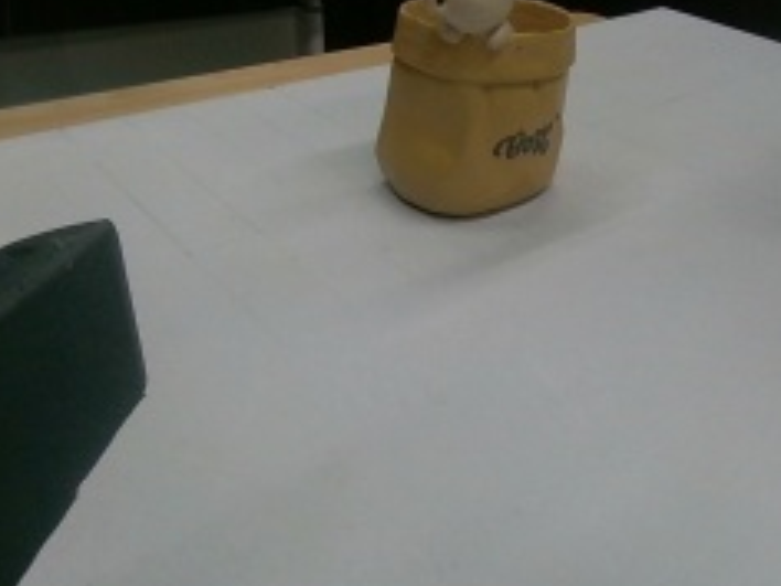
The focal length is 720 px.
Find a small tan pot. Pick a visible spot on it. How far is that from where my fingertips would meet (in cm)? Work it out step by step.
Where the fingertips would meet: at (493, 261), depth ≈ 10.8 cm
Small tan pot: at (471, 117), depth ≈ 28.6 cm
Forward = object depth - fingertip depth = 28.6 - 10.8 = 17.8 cm
Right of the fingertips ≈ -0.1 cm
Down from the fingertips ≈ -6.5 cm
Distance = √(forward² + right² + down²) = √(17.8² + (-0.1)² + (-6.5)²) = 18.9 cm
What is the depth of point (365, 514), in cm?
18.1
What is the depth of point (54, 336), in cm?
7.2
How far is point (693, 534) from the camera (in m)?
0.183
